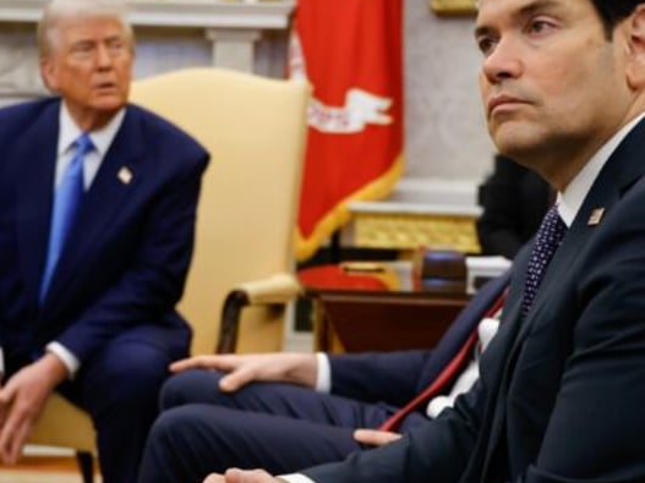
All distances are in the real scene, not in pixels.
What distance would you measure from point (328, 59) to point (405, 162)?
21.6 inches

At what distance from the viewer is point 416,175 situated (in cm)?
597

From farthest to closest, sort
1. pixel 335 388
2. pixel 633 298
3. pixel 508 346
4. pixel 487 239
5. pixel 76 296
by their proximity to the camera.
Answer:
pixel 487 239 → pixel 76 296 → pixel 335 388 → pixel 508 346 → pixel 633 298

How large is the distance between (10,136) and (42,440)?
728mm

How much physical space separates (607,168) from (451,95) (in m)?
4.26

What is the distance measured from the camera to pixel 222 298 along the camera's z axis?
13.2 ft

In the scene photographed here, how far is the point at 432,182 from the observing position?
5910 millimetres

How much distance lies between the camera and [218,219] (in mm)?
4045

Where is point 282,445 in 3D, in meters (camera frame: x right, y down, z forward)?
(-0.06, 0.31, 2.46)

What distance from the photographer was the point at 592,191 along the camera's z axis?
5.59ft

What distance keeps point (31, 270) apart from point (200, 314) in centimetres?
55

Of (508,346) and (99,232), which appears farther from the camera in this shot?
(99,232)

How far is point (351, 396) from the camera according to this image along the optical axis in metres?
2.94

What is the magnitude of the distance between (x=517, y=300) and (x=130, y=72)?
6.61 ft

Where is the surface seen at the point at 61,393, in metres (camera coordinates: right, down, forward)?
(-0.57, 0.33, 3.48)

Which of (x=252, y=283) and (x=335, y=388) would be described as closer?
(x=335, y=388)

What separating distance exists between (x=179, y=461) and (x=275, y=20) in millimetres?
3426

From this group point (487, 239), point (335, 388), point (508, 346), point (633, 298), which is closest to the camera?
point (633, 298)

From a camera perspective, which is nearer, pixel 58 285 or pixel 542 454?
pixel 542 454

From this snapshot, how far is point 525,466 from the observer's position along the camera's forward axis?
1.65 meters

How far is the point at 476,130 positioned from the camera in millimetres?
5960

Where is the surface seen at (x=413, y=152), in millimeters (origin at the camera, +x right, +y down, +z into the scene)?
(337, -333, 5970)

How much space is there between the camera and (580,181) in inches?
68.9
